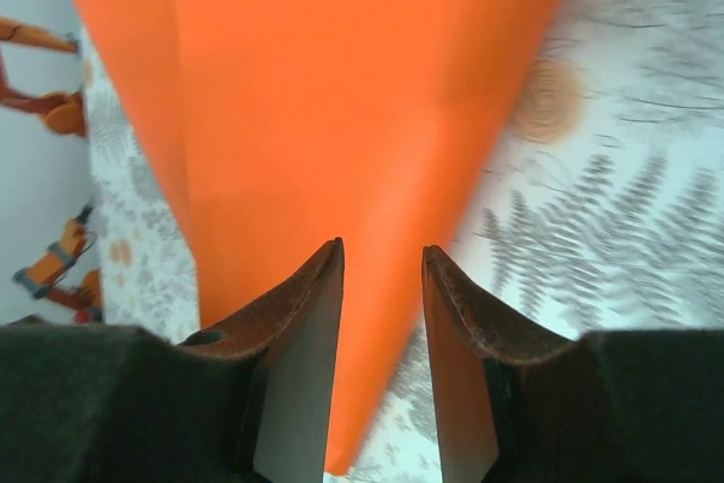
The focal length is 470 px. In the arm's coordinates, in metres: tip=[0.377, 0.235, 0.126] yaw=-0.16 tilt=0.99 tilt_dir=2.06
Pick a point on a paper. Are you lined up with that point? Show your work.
Paper: pixel (360, 87)
Spot straight below the gripper: (539, 209)
Offset right in the image ≈ -0.064 m
Offset up in the image ≈ 0.058 m
Image right, in the arm's axes = (cos(yaw), sin(yaw)) = (cos(-0.16), sin(-0.16)) = (0.987, -0.159)
Image up, in the arm's axes = (-sin(yaw), cos(yaw)) = (0.159, 0.987)
Move = offset right · image right + offset up · image up = -0.064 · (0.987, -0.159) + 0.058 · (0.159, 0.987) = (-0.054, 0.067) m
Goal = tip + move = (0.377, 0.235) + (-0.054, 0.067) = (0.323, 0.302) m
Length of the move = √((-0.054)² + 0.067²) = 0.086 m
Lined up (within 0.02 m)? 0.086 ≥ 0.02, so no
